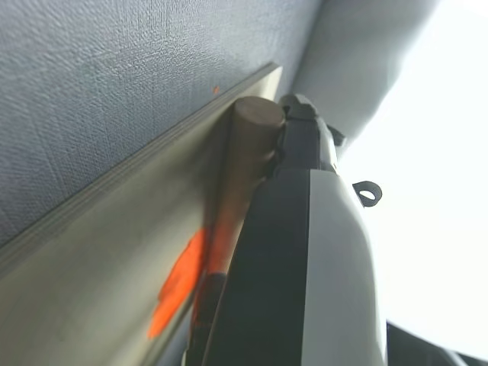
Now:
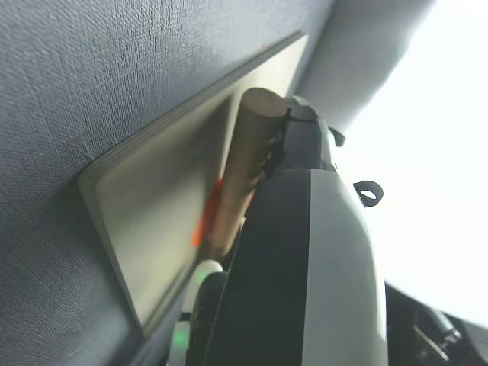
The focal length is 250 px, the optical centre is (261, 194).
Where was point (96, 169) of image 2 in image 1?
moved
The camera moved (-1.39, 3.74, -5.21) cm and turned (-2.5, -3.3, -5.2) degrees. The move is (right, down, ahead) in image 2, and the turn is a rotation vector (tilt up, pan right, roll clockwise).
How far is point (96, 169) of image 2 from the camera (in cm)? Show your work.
Same point in image 1: it moved, so can't triangulate
Estimated depth ≈ 8.5 cm
